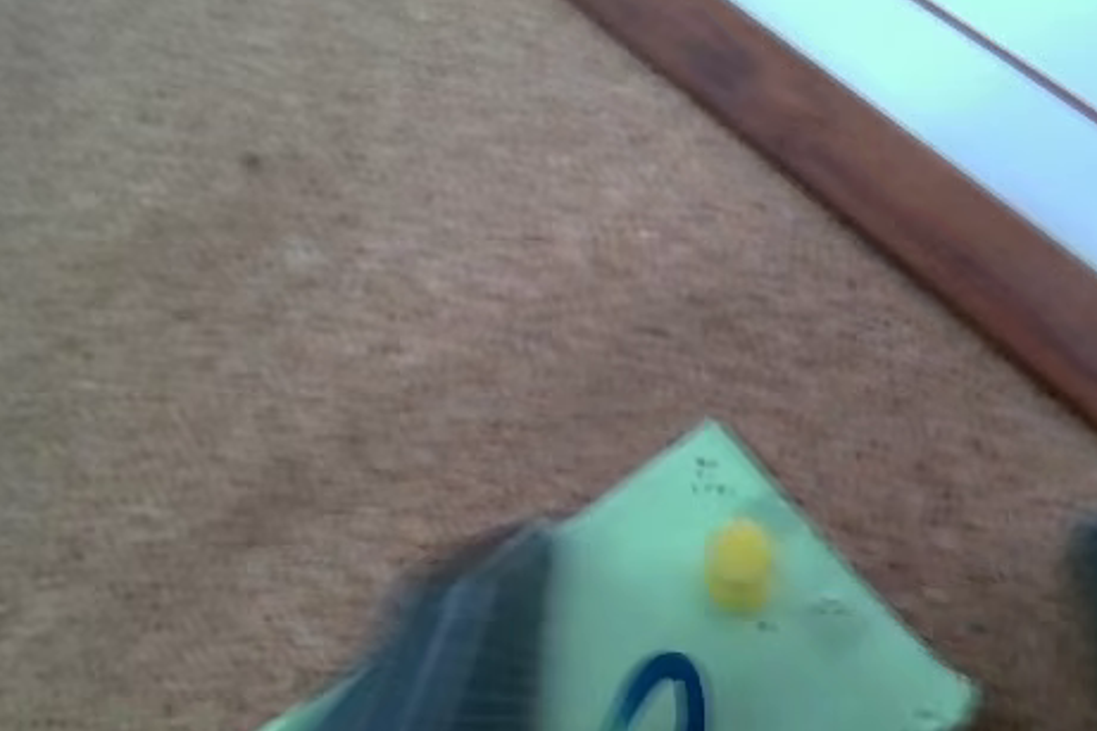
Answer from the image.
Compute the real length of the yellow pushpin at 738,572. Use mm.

12 mm

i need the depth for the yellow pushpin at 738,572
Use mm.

110 mm

